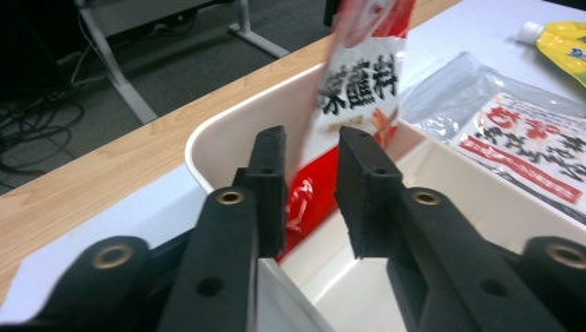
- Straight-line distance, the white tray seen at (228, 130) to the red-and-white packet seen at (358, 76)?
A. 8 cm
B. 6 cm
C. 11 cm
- A
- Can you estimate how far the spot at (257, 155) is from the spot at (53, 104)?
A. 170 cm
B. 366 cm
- A
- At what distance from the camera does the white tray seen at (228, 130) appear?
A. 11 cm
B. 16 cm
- B
